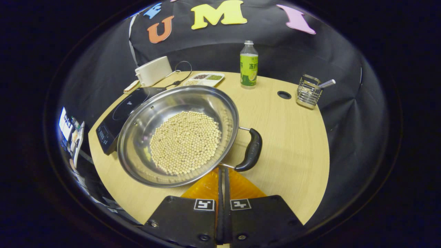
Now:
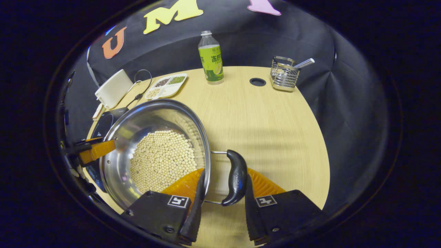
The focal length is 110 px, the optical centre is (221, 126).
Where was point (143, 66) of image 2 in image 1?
[186, 58]
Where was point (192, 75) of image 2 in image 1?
[228, 77]
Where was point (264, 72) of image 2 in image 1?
[292, 88]
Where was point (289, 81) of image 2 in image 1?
[312, 99]
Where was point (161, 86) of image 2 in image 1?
[199, 79]
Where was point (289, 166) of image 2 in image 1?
[292, 169]
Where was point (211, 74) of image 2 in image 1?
[246, 79]
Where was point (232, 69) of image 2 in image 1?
[264, 79]
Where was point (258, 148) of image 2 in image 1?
[269, 146]
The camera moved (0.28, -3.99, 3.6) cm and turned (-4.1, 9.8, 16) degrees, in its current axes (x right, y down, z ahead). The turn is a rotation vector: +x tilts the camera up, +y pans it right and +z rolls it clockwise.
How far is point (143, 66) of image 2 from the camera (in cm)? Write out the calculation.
Same point in image 1: (186, 58)
Lens distortion: too large to triangulate
Depth: about 44.3 cm
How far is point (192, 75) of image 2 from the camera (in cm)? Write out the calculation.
Same point in image 1: (228, 77)
Lens distortion: too large to triangulate
Depth: about 41.1 cm
